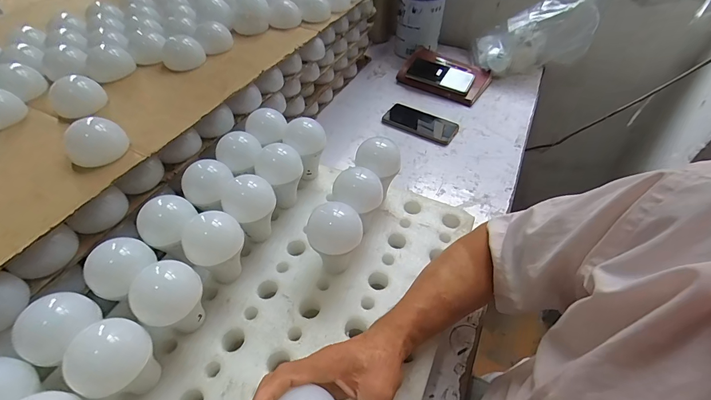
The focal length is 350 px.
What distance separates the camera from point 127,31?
609 mm

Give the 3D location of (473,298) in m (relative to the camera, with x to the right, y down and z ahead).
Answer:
(0.130, 0.108, 0.390)

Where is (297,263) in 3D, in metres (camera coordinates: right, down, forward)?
(-0.078, 0.085, 0.477)

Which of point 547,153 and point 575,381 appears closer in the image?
point 575,381

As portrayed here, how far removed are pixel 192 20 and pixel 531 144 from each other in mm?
992

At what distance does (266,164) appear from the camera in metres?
0.49

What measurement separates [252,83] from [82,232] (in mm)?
316

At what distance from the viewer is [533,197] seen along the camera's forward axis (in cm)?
130.2

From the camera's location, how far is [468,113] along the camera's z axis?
2.775 ft

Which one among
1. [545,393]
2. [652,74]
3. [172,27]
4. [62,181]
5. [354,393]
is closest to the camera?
[545,393]

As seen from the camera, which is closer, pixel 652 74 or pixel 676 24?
pixel 676 24

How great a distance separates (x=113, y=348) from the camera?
31.7 cm

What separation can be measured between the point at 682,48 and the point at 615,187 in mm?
889

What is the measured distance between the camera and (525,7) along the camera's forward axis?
1009mm

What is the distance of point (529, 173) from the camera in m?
1.21

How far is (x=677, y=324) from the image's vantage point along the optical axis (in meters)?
0.20

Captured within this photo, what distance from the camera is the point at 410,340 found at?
355mm

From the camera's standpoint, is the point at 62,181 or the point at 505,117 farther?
the point at 505,117

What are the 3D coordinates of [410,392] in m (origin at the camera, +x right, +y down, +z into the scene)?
(0.057, 0.199, 0.367)

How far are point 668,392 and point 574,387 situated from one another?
54 mm

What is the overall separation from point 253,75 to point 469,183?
43.8 centimetres

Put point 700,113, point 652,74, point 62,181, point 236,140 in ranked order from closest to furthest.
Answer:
point 62,181
point 236,140
point 700,113
point 652,74

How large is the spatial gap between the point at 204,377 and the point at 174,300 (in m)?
0.10
